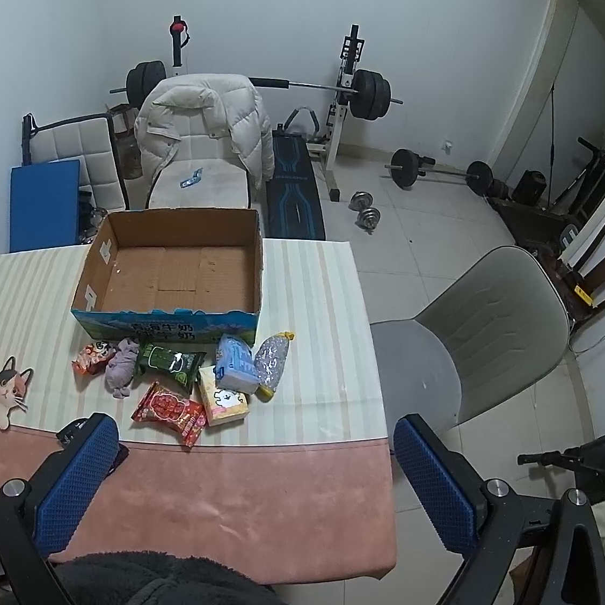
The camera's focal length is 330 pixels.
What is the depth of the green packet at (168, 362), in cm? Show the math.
Actual size ≈ 11.1 cm
Opposite edges: (139, 352), (198, 374)
Size in the image = sqrt((198 - 139)^2 + (374 - 352)^2) = 63 px
Distance from the camera = focal length * actual size / size in the image = 330 * 11.1 / 63 = 58.1 cm
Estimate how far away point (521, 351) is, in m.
0.664
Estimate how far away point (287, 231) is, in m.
1.610
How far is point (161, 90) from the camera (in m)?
1.123
